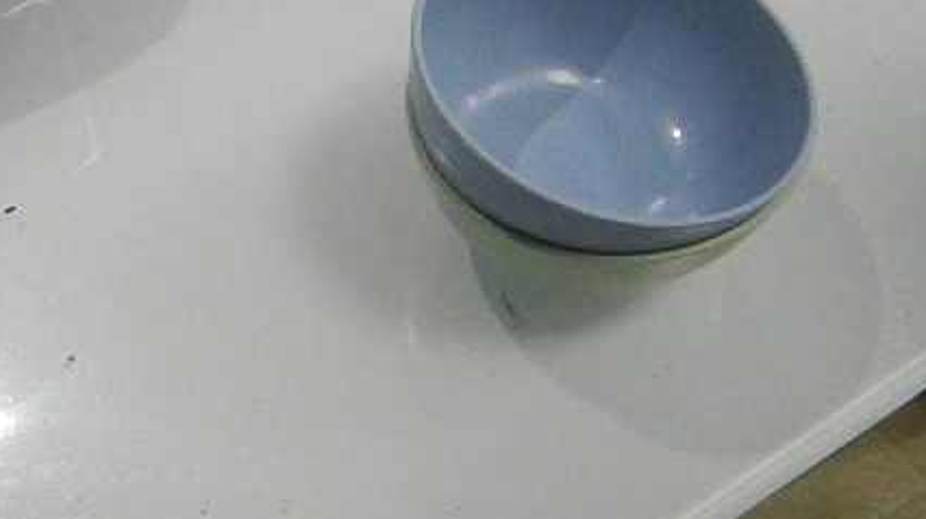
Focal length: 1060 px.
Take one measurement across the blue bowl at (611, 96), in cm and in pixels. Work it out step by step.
Actual span: about 13.2 cm
Edge pixels: (412, 75), (811, 100)
Span in pixels = sqrt((811 - 412)^2 + (100 - 75)^2) = 400 px
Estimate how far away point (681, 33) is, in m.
0.389
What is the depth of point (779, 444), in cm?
35.6
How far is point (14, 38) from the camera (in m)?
0.470
